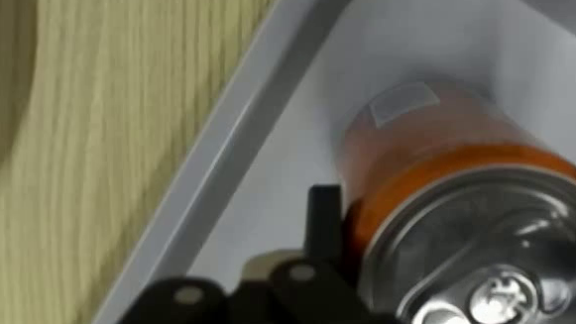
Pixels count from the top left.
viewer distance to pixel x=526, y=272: 0.14 metres.
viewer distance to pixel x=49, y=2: 0.24 metres.
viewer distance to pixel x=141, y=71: 0.25 metres.
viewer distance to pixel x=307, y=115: 0.25 metres.
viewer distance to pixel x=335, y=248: 0.14 metres.
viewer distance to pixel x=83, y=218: 0.26 metres.
